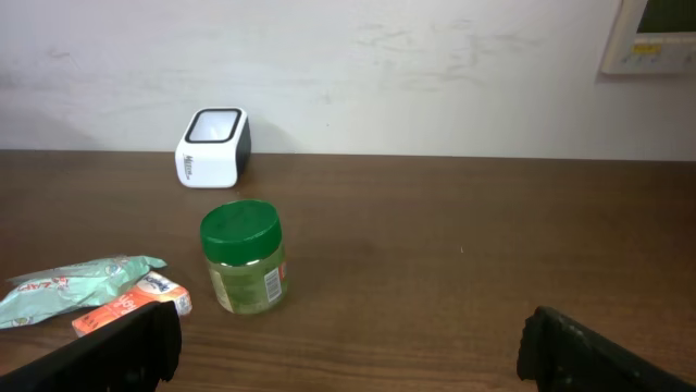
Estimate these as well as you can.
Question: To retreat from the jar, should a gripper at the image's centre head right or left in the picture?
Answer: Right

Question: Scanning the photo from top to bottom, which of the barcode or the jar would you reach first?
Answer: The jar

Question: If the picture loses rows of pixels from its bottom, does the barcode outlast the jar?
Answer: No

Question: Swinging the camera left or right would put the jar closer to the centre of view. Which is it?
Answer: Left

